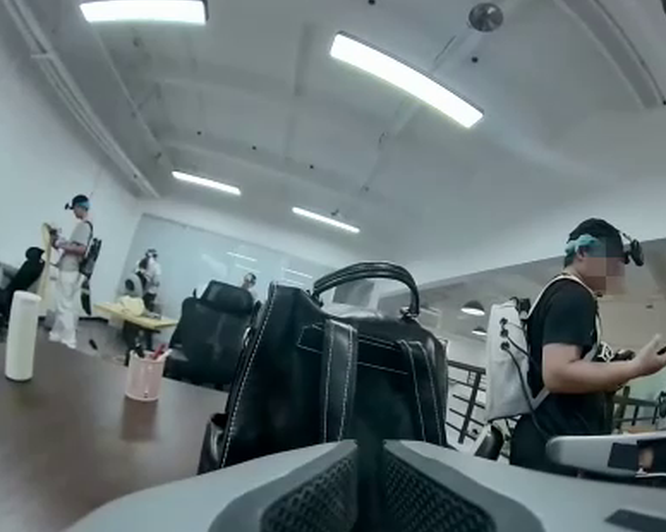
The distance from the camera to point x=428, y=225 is 4.97m.
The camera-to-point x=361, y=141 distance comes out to 3.96m.
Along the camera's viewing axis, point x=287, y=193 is 5.71m out.
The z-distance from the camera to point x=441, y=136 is 3.24m.
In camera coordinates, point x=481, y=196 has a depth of 3.70m.
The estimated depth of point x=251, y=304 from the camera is 1.74m.
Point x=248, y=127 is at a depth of 4.28m.
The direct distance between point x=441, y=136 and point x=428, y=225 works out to 2.03m.
